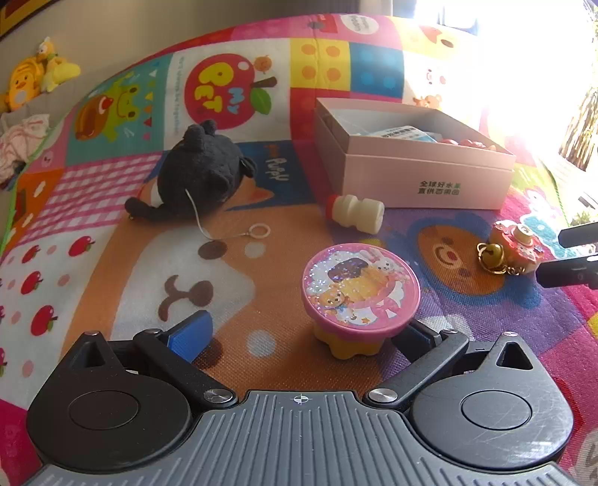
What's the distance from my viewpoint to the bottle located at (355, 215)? It's roughly 21.2 cm from the lens.
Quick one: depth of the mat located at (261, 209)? Roughly 25.5 cm from the viewpoint.
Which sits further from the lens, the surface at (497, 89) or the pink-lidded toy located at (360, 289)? That's the surface at (497, 89).
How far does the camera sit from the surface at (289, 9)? Around 90.3 cm.
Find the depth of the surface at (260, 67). Around 37.3 cm.
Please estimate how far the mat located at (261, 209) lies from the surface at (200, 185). They're about 6.7 cm apart.
